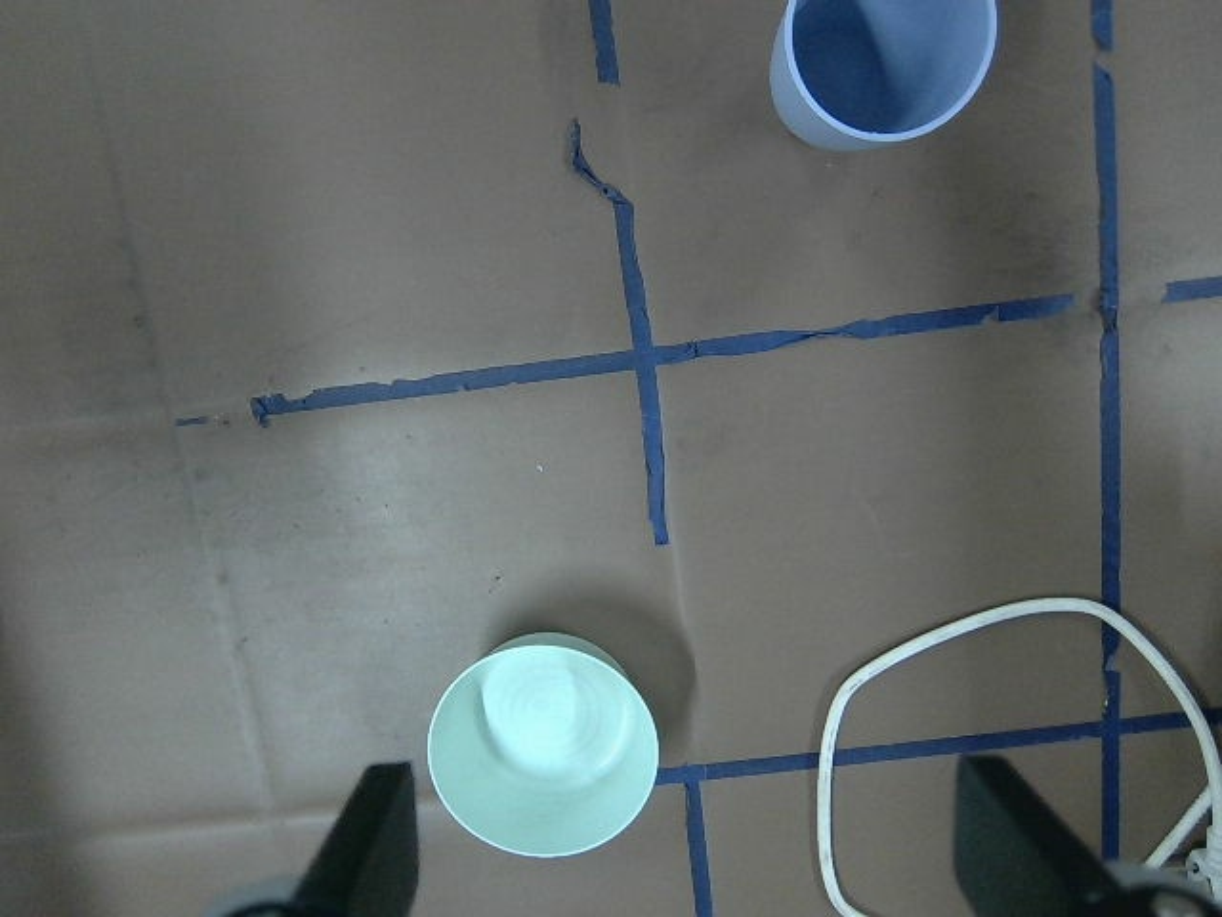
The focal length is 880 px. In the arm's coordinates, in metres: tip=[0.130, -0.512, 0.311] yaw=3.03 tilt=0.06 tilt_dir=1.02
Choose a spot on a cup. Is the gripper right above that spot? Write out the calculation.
Cup: pixel (541, 734)
Going straight down, the gripper lands at: (655, 481)
Gap right in the picture ≈ -0.065 m
Gap up in the picture ≈ -0.145 m
Picture right, in the arm's axes = (cos(yaw), sin(yaw)) = (cos(3.03), sin(3.03)) = (-0.994, 0.111)
Picture up, in the arm's axes = (-sin(yaw), cos(yaw)) = (-0.111, -0.994)
Move = gap right × picture right + gap up × picture up = -0.065 × (-0.994, 0.111) + (-0.145) × (-0.111, -0.994) = (0.081, 0.137) m
Target = tip + move = (0.130, -0.512) + (0.081, 0.137) = (0.211, -0.375) m
Length of the move = √(0.081² + 0.137²) = 0.159 m
Lined up (within 0.02 m)? 0.159 ≥ 0.02, so no
